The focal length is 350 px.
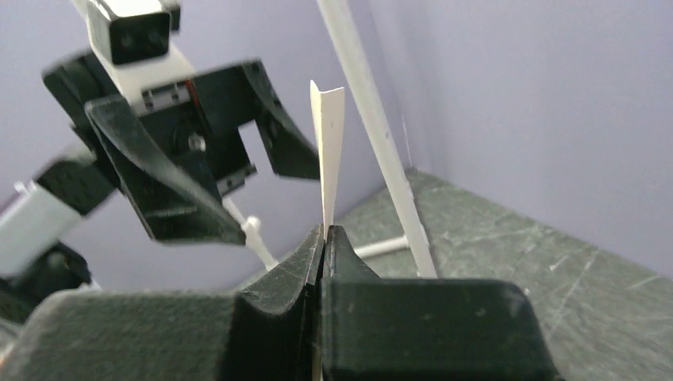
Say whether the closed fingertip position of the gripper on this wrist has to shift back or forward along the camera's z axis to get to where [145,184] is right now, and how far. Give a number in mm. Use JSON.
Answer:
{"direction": "forward", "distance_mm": 79}

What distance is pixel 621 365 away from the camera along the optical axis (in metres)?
0.487

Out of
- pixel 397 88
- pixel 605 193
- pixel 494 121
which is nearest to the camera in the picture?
pixel 605 193

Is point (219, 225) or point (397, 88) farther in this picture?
point (397, 88)

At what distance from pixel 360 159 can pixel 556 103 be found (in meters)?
0.522

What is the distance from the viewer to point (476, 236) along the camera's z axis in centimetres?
77.0

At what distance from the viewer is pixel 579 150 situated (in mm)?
591

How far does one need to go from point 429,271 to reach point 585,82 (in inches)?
15.16

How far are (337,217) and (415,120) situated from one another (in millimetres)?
357

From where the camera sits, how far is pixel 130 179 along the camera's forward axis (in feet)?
0.732

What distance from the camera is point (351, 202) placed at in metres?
1.027

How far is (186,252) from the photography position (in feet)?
2.730

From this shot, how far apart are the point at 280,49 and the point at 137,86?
59.5cm

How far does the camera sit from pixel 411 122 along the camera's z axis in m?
1.001

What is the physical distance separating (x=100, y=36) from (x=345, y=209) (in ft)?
2.740

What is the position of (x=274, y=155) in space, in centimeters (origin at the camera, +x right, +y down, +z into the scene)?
(-5.8, -2.8, 29.6)

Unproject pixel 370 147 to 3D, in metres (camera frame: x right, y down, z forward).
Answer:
(0.080, -0.121, 1.002)

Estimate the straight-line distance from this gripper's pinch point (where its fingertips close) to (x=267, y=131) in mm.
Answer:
164

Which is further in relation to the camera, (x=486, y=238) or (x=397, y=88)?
(x=397, y=88)

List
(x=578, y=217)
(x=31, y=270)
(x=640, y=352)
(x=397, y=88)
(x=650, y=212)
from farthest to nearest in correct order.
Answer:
1. (x=397, y=88)
2. (x=578, y=217)
3. (x=650, y=212)
4. (x=640, y=352)
5. (x=31, y=270)

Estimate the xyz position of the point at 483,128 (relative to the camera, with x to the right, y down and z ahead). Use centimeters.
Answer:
(31.2, -13.5, 76.1)

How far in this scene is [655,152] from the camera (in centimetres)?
49.2

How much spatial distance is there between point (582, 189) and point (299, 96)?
63.1cm

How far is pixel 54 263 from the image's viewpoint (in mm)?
463

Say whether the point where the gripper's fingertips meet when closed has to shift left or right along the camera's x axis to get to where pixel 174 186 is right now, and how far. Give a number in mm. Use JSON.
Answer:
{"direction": "left", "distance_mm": 99}

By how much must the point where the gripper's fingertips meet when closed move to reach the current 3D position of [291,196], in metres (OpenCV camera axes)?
(-0.131, 0.001, 0.774)

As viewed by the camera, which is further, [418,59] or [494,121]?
[418,59]
